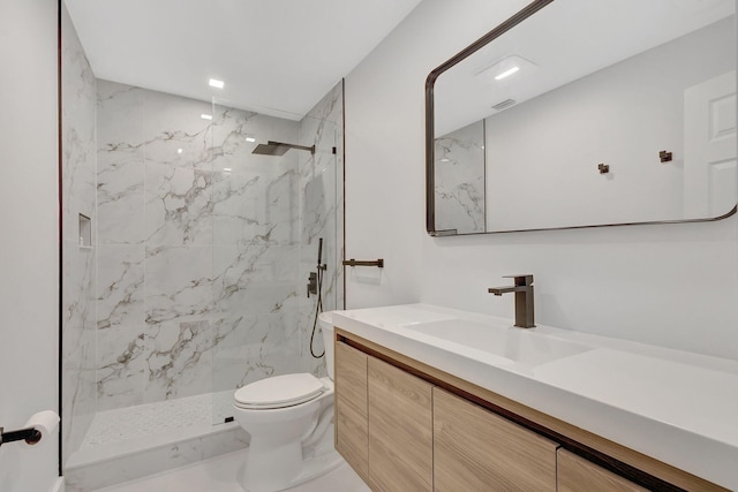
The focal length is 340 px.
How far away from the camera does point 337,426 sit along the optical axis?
58.4 inches

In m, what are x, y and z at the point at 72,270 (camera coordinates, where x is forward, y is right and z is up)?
(1.92, -1.66, -0.14)

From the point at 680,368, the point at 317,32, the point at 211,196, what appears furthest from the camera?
the point at 211,196

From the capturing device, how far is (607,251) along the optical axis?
3.38 ft

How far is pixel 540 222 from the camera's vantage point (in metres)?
1.20

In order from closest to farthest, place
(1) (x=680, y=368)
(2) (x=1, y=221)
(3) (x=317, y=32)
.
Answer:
(1) (x=680, y=368) < (2) (x=1, y=221) < (3) (x=317, y=32)

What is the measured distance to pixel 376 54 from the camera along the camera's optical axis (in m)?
2.14

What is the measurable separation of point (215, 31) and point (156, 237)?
1.63 meters

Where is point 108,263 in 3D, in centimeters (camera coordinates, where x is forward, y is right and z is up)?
(262, -198, -13)

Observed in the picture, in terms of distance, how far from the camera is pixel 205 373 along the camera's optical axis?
109 inches

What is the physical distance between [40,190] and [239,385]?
1.58m

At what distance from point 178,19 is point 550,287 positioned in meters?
2.29

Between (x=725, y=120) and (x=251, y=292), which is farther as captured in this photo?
(x=251, y=292)

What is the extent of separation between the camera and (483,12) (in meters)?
1.42

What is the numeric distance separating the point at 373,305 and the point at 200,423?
1417 mm

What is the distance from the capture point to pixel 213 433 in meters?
2.18

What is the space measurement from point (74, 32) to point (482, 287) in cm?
267

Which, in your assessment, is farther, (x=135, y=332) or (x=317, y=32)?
(x=135, y=332)

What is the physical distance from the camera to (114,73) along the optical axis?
2510mm

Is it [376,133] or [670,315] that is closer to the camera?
[670,315]

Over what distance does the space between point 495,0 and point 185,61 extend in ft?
6.61

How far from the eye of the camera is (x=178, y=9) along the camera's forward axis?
1.83 metres

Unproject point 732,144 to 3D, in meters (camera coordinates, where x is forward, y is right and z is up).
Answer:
(0.81, 0.86, 0.24)
